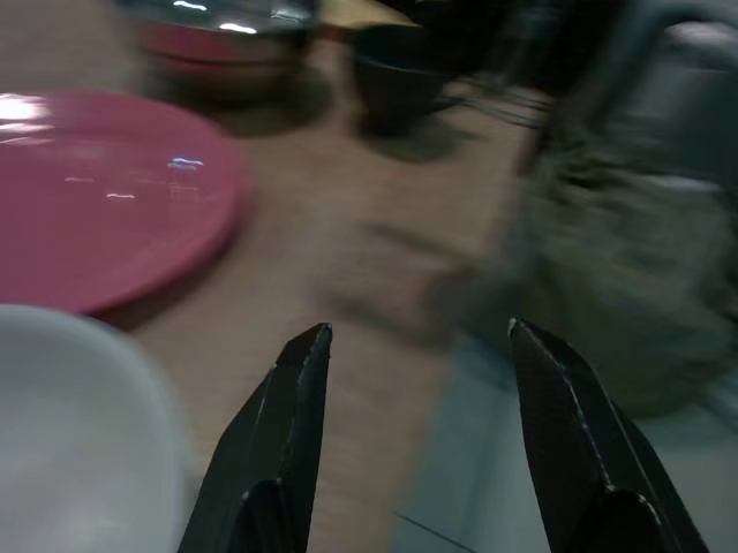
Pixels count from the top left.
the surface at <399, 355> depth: 23.3 centimetres
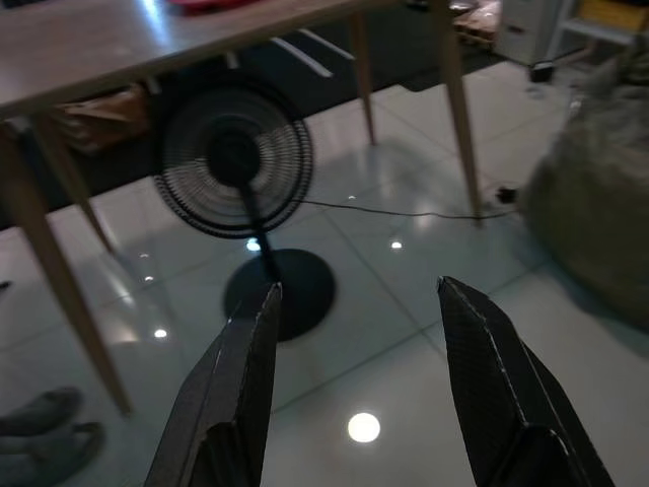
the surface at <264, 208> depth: 90.3 centimetres
